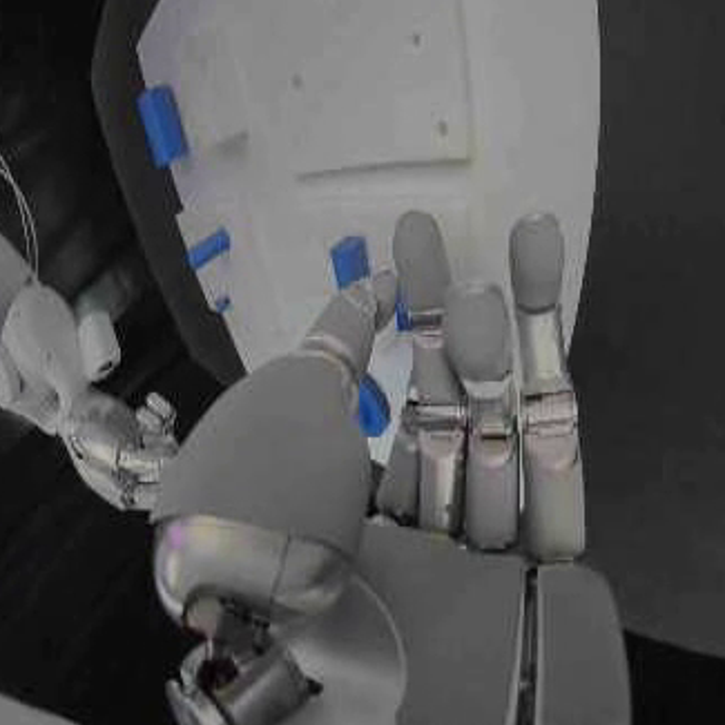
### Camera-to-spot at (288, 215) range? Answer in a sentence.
From the viewpoint of this photo, the spot at (288, 215) is 19.8 cm away.

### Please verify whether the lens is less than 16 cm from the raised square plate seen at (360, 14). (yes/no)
yes

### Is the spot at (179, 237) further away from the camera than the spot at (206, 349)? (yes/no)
no

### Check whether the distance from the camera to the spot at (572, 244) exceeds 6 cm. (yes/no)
yes

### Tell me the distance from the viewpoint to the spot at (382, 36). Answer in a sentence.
The spot at (382, 36) is at a depth of 9.8 cm.

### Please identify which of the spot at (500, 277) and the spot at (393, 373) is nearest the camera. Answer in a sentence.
The nearer to the camera, of the spot at (500, 277) and the spot at (393, 373), is the spot at (500, 277).

